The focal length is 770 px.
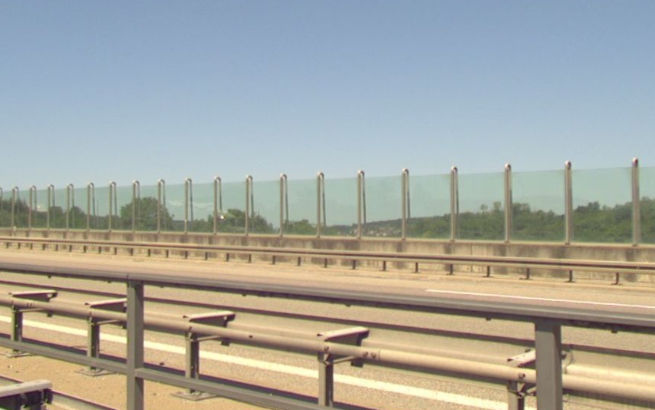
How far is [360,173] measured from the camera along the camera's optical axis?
94.8 feet

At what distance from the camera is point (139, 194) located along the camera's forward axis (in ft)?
125

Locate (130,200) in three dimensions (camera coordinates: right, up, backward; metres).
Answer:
(-9.94, 0.25, -38.04)

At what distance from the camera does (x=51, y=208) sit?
4279 centimetres

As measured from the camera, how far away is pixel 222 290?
18.9m

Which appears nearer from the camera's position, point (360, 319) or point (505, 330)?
point (505, 330)

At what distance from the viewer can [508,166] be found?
82.5 ft

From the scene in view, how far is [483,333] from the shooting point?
1108 cm

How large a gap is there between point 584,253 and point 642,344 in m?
13.4

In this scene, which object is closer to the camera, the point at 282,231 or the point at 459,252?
the point at 459,252

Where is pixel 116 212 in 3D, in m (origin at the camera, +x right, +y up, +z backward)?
(-10.97, -0.38, -39.21)

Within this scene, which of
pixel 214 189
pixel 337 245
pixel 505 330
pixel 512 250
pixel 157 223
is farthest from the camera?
pixel 157 223

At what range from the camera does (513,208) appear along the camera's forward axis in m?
25.3

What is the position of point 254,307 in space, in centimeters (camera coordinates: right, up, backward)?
(-141, -190, -1462)

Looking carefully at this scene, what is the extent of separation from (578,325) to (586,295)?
770cm

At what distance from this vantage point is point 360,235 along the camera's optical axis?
94.5ft

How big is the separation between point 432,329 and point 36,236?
120 ft

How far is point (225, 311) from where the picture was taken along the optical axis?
44.8 feet

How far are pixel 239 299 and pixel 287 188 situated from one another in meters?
15.8

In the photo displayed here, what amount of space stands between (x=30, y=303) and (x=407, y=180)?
2155 cm

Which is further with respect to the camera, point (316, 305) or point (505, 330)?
point (316, 305)

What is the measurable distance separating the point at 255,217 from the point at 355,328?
2127cm

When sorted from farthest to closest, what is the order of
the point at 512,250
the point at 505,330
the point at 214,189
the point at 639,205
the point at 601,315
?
the point at 214,189 > the point at 512,250 > the point at 639,205 > the point at 601,315 > the point at 505,330
